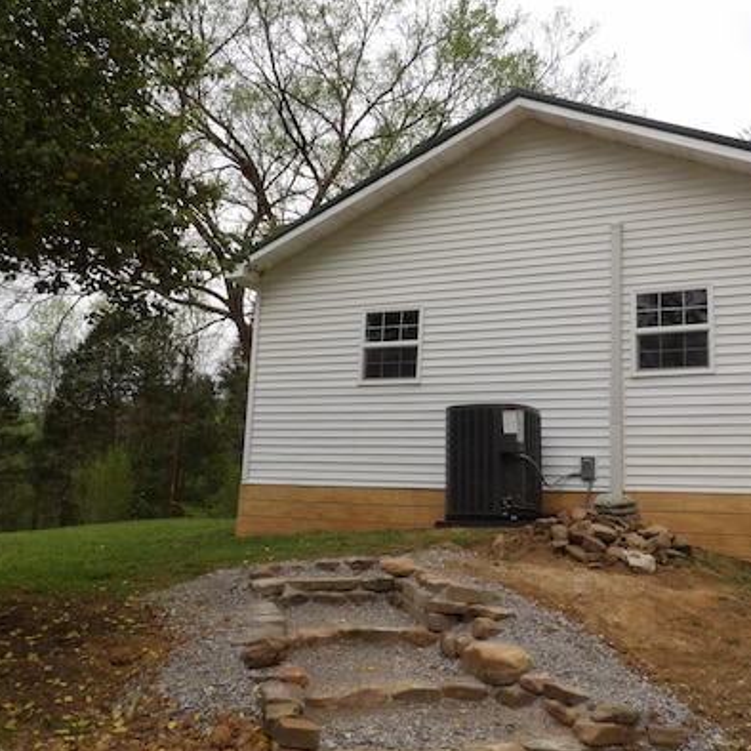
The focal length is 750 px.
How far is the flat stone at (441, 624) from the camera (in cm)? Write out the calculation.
Edges: (421, 620), (457, 624)
Physical size ≈ 25.8 cm
Apparent size = √((457 − 421)² + (624 − 620)²) = 36 px
Depth = focal length × physical size ÷ apparent size = 750 × 25.8 ÷ 36 = 537.5 cm
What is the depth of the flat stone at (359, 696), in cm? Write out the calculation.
Edges: (337, 701), (388, 695)
Physical size ≈ 28.5 cm
Apparent size = √((388 − 337)² + (701 − 695)²) = 51 px
Depth = focal length × physical size ÷ apparent size = 750 × 28.5 ÷ 51 = 419.1 cm
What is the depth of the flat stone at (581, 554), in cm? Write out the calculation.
Edges: (562, 546), (597, 563)
Physical size ≈ 36.8 cm
Apparent size = √((597 − 562)² + (563 − 546)²) = 39 px
Depth = focal length × physical size ÷ apparent size = 750 × 36.8 ÷ 39 = 707.7 cm
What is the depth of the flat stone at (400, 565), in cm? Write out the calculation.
Edges: (379, 567), (422, 567)
Physical size ≈ 35.9 cm
Apparent size = 422 − 379 = 43 px
Depth = focal length × physical size ÷ apparent size = 750 × 35.9 ÷ 43 = 626.2 cm
